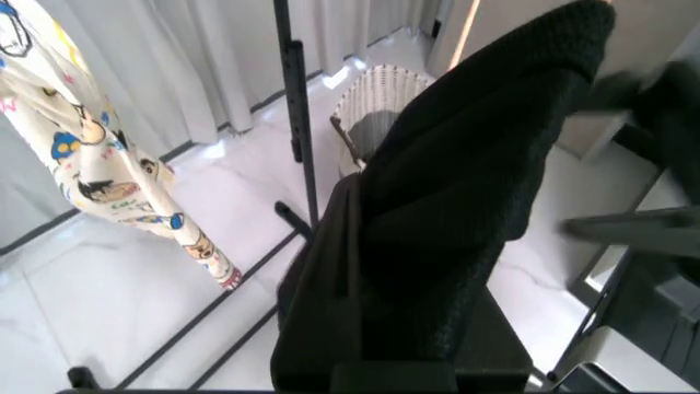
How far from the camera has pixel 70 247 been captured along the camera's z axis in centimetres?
113.1

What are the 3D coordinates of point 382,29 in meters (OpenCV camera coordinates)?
(0.172, -0.839, 1.729)

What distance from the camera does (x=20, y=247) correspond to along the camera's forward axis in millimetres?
1120

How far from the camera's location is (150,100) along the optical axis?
3.818ft

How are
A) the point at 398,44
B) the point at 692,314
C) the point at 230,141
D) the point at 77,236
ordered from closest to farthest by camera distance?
the point at 692,314 → the point at 77,236 → the point at 230,141 → the point at 398,44

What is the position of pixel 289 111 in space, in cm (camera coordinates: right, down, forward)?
(-11.3, -17.3, 69.1)

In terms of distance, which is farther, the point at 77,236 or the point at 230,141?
the point at 230,141

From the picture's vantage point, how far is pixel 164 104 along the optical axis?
1202 mm

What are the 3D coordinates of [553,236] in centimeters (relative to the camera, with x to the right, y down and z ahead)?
(72.0, 13.0, 122.4)

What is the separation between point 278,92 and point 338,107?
28.27 inches

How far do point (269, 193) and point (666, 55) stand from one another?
1.349 metres

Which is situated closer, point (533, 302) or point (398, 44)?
point (533, 302)

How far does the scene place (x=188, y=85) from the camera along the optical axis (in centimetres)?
116.9

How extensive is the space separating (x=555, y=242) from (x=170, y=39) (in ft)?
4.586

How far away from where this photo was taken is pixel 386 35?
5.870ft

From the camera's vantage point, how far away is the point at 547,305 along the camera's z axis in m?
1.087

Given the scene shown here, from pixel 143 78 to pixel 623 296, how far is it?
1284 millimetres

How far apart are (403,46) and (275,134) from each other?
2.768 ft

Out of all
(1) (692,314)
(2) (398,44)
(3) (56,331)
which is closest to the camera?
(1) (692,314)

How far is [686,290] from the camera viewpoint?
0.419 m

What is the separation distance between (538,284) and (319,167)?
2.787ft

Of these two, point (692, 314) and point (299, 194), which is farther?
point (299, 194)

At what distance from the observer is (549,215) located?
1.265 meters
